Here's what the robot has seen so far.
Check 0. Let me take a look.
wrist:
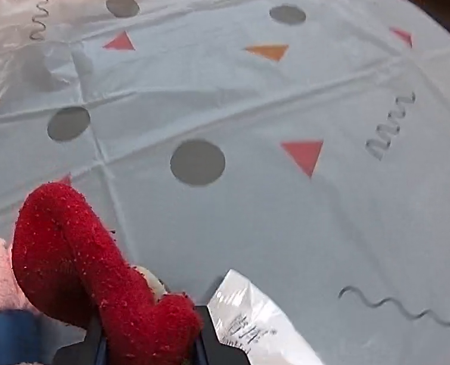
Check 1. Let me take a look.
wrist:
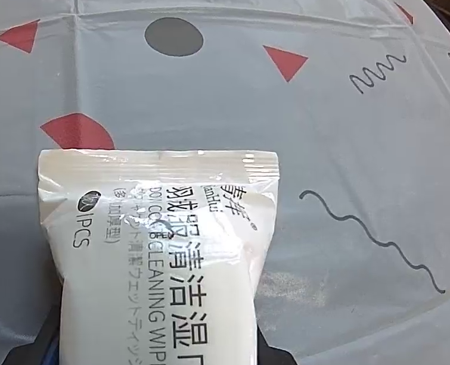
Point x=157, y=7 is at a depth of 19.5 centimeters.
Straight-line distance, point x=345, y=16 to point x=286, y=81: 10.2 centimeters.
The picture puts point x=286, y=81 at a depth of 19.0 centimeters.
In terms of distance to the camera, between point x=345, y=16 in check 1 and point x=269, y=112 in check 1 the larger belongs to point x=345, y=16 in check 1.
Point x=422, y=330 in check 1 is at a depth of 14.2 centimeters.
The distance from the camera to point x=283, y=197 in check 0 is 19.7 centimeters.
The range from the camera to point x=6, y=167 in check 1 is 13.0 centimeters.
